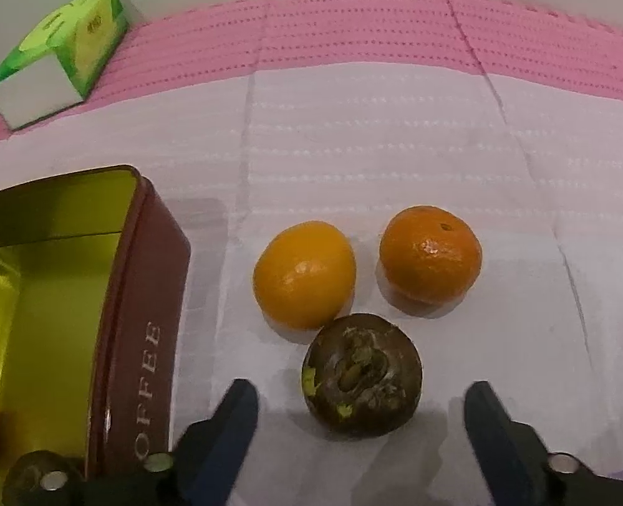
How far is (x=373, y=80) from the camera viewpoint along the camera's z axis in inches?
8.77

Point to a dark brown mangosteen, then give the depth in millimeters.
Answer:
[363, 375], 114 millimeters

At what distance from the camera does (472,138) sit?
0.631ft

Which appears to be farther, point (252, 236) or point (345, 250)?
point (252, 236)

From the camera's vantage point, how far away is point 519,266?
151 mm

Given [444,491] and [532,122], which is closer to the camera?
[444,491]

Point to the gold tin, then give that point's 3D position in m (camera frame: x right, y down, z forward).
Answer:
(134, 263), at (-0.061, 0.002, 0.121)

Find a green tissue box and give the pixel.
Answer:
[65,51]

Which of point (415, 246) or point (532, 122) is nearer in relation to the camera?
point (415, 246)

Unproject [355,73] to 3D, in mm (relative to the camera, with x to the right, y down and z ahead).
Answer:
(26, -116, 228)

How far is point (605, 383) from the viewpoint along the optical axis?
11.9 centimetres

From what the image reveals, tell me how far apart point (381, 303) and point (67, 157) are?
232 millimetres

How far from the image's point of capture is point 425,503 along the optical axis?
4.27 inches

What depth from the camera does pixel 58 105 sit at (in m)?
0.254

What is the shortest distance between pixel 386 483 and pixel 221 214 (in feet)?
0.448

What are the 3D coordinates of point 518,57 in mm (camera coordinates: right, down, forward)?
(152, -156, 237)

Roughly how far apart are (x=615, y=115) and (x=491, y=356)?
0.221 m

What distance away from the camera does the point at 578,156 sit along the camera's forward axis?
18.3cm

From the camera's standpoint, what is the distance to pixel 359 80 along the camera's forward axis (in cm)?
22.4

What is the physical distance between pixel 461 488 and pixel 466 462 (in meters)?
0.010
